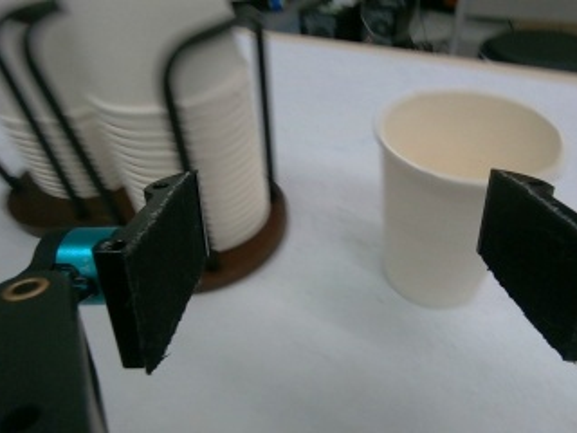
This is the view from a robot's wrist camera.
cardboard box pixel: Not in view
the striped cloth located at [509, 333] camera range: Striped cloth not found
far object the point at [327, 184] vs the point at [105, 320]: The point at [327, 184]
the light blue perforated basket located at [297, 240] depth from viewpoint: Not in the image
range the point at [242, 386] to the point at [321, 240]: 9.7 centimetres
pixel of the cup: [460, 193]
